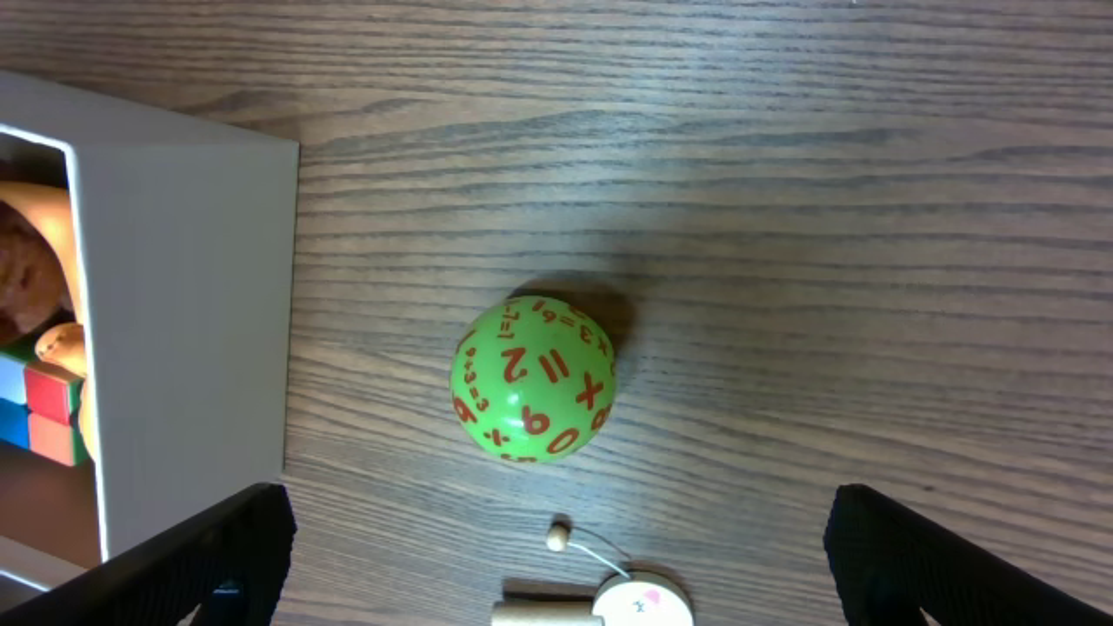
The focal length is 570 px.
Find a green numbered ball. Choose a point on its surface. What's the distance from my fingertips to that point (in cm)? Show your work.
Where the fingertips would meet: pixel (550, 517), depth ≈ 9.5 cm
Green numbered ball: pixel (534, 390), depth ≈ 19.4 cm
Forward = object depth − fingertip depth = 19.4 − 9.5 = 9.9 cm
Right of the fingertips ≈ -0.6 cm
Down from the fingertips ≈ -0.8 cm
Distance = √(forward² + right² + down²) = √(9.9² + (-0.6)² + (-0.8)²) = 10.0 cm
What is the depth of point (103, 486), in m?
0.20
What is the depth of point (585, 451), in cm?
27.0
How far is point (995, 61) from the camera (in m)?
0.19
